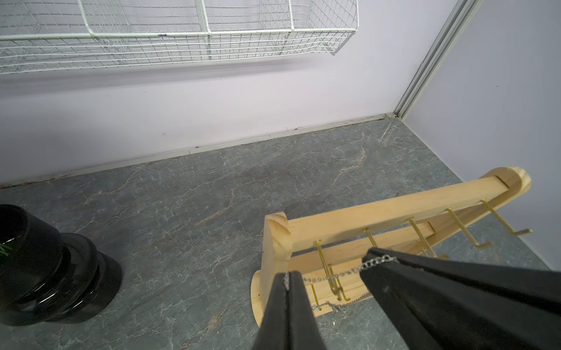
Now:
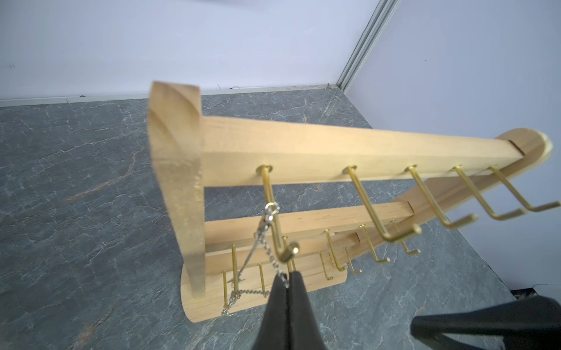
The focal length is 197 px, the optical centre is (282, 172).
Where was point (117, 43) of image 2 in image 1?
[222, 110]
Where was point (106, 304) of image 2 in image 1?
[224, 302]
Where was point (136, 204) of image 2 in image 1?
[236, 229]
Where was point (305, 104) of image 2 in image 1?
[363, 137]
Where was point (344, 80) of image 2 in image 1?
[402, 107]
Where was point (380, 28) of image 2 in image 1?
[441, 58]
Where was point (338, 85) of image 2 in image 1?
[396, 113]
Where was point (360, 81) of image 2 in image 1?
[420, 108]
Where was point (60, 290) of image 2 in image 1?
[198, 287]
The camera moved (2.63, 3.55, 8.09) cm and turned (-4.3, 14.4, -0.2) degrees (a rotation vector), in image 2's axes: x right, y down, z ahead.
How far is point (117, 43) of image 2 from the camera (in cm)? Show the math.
In image 1: (222, 110)
Lens distortion: small, but non-square pixels can throw off triangulation
Estimated depth ≈ 35.6 cm
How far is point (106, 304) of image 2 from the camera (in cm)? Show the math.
In image 1: (224, 302)
Lens distortion: small, but non-square pixels can throw off triangulation
Estimated depth ≈ 23.1 cm
